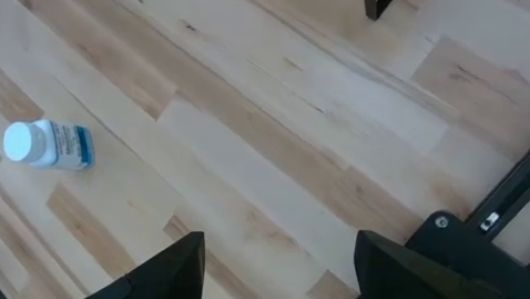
Suppose the robot wants the white-capped cylindrical medicine bottle at (46, 143) to leave its view as fast as possible. Should it rotate the camera right or left?
Options: left | right

right

Should someone push the cap at (23, 139) leftward, as the camera sees it, to bring it within the gripper's reach?
Options: yes | no

no

